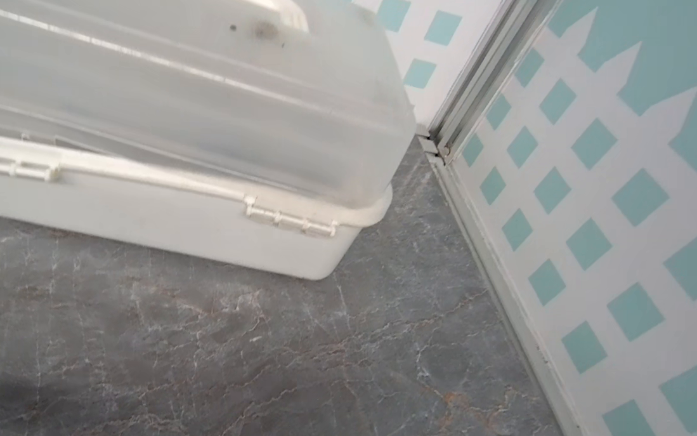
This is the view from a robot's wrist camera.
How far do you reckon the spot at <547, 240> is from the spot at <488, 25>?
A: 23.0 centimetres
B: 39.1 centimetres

A

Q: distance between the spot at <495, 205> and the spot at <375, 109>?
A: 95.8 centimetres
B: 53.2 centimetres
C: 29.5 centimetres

C

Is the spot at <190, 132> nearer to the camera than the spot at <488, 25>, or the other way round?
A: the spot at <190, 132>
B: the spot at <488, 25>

A

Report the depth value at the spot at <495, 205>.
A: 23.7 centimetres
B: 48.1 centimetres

B

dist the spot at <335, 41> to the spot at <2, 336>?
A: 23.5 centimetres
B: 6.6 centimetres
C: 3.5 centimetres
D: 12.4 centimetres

A

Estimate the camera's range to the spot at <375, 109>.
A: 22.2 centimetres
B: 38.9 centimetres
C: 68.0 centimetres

A

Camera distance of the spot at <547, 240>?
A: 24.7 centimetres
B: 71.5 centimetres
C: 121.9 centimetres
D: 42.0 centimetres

D

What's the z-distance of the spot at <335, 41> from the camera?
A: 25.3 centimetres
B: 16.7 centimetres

A

